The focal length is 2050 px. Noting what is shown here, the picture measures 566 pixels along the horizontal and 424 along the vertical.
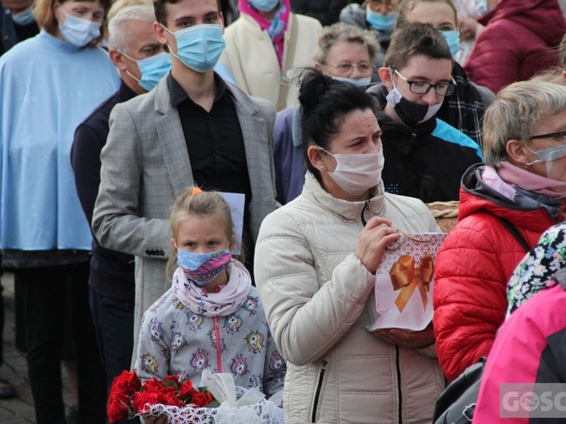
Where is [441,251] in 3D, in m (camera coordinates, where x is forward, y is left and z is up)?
(6.91, -0.53, -0.13)

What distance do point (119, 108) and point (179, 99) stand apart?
0.31 m

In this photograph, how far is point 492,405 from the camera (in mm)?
4997

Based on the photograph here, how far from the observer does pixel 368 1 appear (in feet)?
51.9

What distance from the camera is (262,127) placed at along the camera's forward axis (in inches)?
413

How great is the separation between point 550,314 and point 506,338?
0.54ft

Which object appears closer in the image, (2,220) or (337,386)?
(337,386)

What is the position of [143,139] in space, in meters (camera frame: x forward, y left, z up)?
(10.09, 0.68, 0.36)

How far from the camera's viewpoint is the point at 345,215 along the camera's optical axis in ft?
25.6

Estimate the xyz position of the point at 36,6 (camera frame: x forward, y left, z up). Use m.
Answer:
(13.24, 1.59, 1.33)

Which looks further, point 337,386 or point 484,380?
point 337,386

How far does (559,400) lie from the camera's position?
4899mm

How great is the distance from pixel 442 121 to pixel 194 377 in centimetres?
237

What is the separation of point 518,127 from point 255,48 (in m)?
7.35

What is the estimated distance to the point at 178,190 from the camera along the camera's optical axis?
10.0 m

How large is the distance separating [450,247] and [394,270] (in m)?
0.52

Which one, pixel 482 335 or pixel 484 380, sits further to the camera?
pixel 482 335

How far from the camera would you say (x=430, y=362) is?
7.67 metres

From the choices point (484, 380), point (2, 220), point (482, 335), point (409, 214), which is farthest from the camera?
point (2, 220)

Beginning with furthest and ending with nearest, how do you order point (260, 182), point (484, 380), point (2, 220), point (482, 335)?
point (2, 220) → point (260, 182) → point (482, 335) → point (484, 380)

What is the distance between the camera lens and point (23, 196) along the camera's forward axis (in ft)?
41.6

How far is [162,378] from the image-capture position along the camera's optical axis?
8.84 metres

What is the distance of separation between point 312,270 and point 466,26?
8234mm
